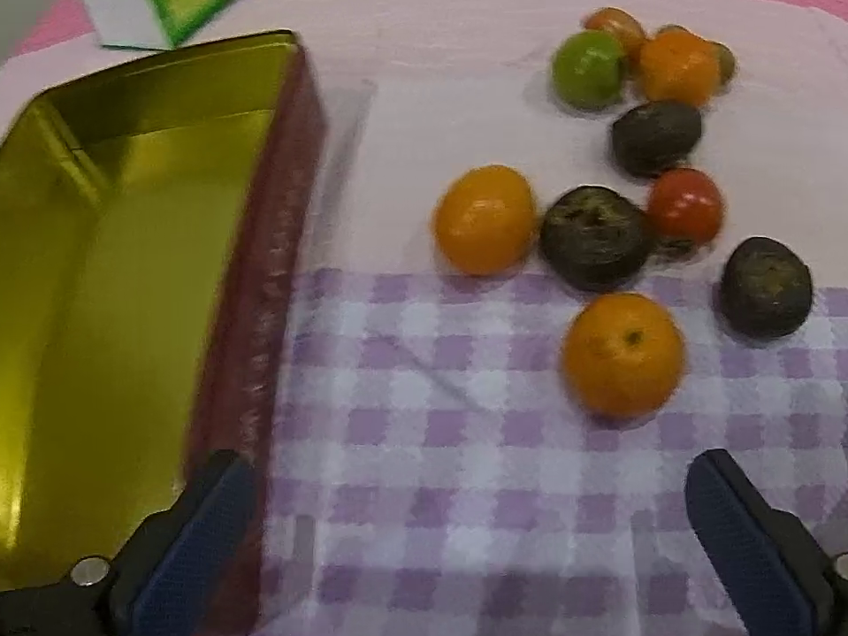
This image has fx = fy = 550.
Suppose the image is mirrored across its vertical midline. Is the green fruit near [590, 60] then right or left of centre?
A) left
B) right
A

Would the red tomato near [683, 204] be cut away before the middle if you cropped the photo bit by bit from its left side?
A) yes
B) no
B

